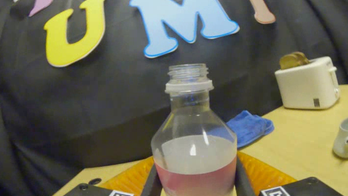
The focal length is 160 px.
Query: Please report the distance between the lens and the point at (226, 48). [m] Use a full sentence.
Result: In this image, the depth of the point at (226, 48) is roughly 0.518 m.
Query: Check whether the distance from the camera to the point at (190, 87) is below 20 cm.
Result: Yes
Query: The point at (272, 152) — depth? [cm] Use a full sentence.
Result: The camera is separated from the point at (272, 152) by 33.8 cm.
